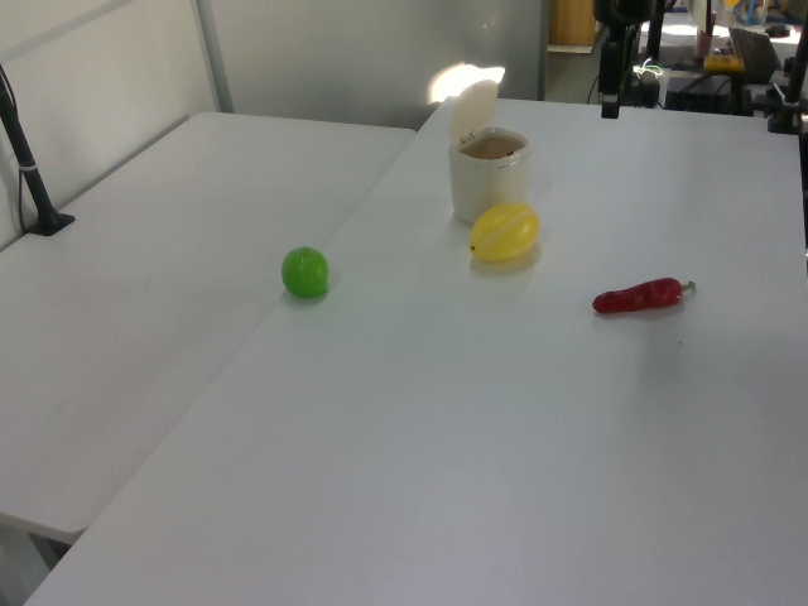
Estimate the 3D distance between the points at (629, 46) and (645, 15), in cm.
4.2
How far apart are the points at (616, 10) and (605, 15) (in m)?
0.016
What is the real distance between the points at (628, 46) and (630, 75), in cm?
9.1
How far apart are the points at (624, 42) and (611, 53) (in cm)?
3.1
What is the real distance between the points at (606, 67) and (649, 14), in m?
0.081
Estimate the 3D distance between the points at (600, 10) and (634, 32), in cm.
6.5
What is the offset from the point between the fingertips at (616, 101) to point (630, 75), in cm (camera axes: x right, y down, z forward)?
2.3, -4.0, 1.5
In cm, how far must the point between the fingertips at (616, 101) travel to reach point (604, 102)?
5.4
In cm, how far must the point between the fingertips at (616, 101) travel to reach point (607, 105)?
6.0
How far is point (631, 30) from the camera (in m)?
0.972
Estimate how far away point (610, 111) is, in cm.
98.7
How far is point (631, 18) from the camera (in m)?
0.926
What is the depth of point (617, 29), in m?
0.936
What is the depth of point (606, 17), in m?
0.936
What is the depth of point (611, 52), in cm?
92.6
